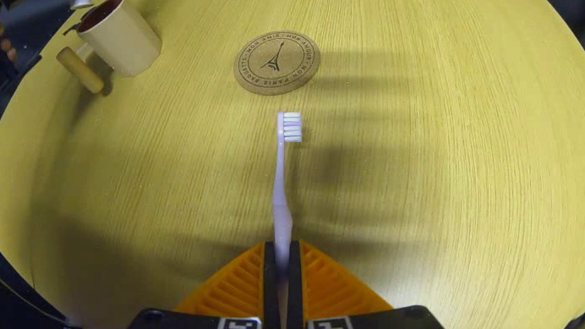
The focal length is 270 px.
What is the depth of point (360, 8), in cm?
29.4
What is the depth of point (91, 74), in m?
0.29
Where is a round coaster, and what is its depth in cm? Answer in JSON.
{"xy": [275, 68], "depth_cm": 27.4}
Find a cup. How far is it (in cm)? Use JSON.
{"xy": [113, 30], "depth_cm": 26.5}
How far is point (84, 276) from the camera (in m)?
0.21
